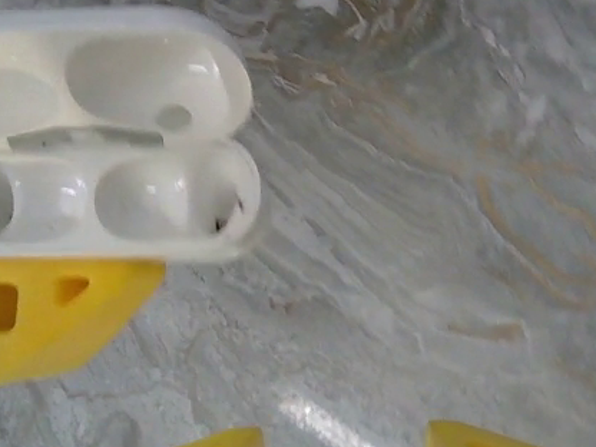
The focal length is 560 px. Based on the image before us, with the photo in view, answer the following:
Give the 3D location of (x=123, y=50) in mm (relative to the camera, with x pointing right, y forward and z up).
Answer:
(-26, 85, 25)

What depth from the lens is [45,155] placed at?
9.5cm

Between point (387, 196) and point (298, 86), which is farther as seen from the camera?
point (298, 86)

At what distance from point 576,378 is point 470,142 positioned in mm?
81

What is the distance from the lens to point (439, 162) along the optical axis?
0.622 ft

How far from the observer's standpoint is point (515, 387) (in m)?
0.17

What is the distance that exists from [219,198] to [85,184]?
22 mm

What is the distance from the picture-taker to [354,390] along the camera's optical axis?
0.645 ft

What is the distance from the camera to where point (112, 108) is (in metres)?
0.09

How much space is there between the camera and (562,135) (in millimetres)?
167

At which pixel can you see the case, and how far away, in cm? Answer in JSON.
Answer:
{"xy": [92, 196], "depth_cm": 9.2}

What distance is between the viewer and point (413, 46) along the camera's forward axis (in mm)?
201

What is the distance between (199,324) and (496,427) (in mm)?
130

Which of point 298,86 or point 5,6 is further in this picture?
point 5,6

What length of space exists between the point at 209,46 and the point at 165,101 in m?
0.01

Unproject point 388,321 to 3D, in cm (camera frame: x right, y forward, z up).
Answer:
(3.2, 19.3, -3.4)

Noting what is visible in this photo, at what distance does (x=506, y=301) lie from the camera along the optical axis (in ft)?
0.56

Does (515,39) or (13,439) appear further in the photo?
(13,439)
